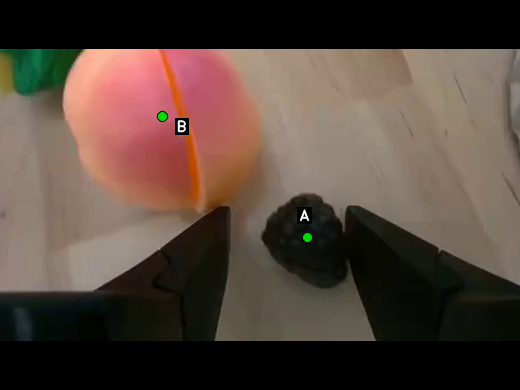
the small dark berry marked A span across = 2.1 cm
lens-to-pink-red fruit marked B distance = 8.3 cm
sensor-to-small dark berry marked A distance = 9.7 cm
